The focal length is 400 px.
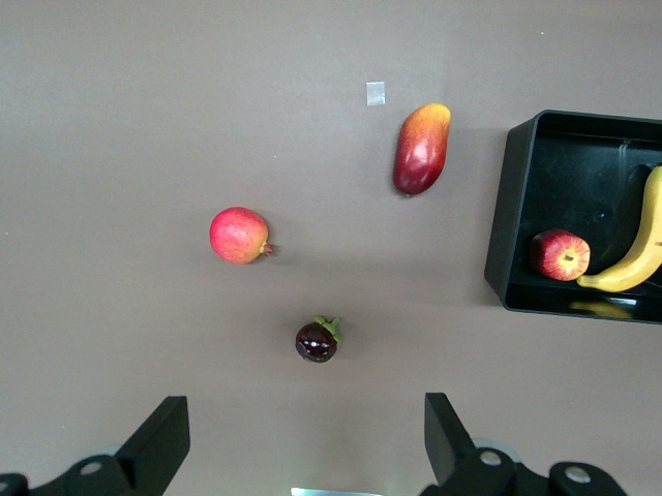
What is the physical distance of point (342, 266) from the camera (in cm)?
59.2

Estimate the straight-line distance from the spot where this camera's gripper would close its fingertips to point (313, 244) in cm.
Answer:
43.0

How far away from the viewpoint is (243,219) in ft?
1.751

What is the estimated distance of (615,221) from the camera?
0.569 m

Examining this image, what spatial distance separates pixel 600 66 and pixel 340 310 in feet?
1.593

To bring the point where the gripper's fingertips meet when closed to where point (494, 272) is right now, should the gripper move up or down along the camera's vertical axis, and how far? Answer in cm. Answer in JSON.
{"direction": "up", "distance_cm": 3.6}

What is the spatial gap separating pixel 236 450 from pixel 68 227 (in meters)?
0.442

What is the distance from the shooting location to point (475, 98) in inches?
21.23

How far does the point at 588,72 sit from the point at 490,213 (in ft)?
0.722

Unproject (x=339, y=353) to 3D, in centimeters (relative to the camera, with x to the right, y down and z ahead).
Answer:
(0.9, 15.8, 62.3)

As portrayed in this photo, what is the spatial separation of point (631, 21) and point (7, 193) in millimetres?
895

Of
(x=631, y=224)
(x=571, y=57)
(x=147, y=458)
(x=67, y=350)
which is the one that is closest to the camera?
(x=147, y=458)

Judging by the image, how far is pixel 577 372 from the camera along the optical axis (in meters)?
0.617

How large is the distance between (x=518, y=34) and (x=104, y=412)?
846 mm

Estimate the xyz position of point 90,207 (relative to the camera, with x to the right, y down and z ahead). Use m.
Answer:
(-0.361, -0.067, 0.589)

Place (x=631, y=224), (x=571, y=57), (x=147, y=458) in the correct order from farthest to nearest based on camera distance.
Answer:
(x=631, y=224)
(x=571, y=57)
(x=147, y=458)

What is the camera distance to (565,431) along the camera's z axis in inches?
25.09

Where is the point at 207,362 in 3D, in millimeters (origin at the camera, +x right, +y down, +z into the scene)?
(-202, 174, 635)

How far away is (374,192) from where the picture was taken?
568 millimetres

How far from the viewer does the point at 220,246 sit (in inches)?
21.06

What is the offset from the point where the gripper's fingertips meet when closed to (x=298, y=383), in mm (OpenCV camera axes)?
(-47, 147, 472)

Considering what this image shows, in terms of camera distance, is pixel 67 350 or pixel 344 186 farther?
pixel 67 350

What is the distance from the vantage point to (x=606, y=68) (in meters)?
0.526

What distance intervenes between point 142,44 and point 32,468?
0.722 m

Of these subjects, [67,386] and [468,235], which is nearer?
[468,235]

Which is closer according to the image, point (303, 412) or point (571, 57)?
point (571, 57)

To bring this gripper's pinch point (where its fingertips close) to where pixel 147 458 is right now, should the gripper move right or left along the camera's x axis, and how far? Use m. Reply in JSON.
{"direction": "left", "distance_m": 0.045}
